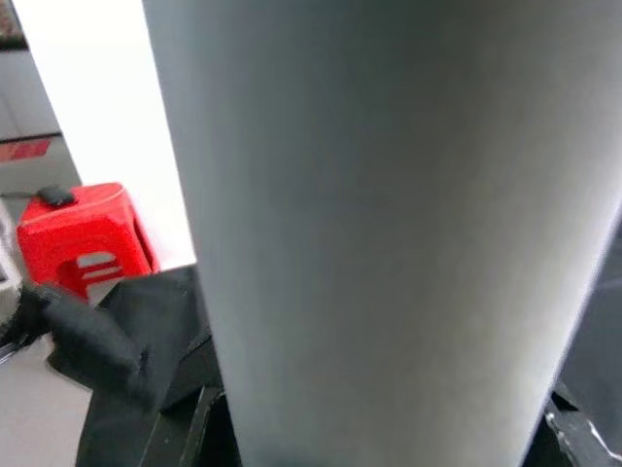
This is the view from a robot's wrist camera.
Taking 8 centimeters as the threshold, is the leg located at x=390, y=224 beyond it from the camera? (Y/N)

N

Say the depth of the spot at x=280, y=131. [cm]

4.2 centimeters

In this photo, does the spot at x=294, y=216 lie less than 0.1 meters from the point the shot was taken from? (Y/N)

Y

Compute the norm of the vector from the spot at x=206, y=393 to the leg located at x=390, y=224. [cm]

4.2 centimeters

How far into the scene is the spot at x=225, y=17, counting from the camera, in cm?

3.9 centimeters

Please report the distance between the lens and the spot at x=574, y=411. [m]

0.062 meters

